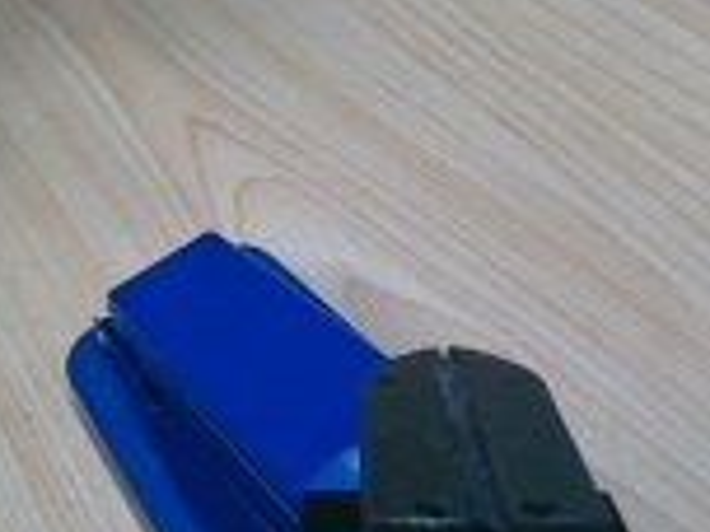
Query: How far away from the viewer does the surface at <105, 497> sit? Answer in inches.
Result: Close to 7.4 inches.
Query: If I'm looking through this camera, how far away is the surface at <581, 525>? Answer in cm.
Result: Estimated at 7.7 centimeters.
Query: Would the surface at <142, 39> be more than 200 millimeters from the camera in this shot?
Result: Yes
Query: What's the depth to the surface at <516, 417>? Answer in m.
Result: Depth: 0.094 meters.
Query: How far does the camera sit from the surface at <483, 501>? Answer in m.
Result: It's roughly 0.081 meters from the lens.
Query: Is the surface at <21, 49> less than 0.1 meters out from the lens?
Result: No
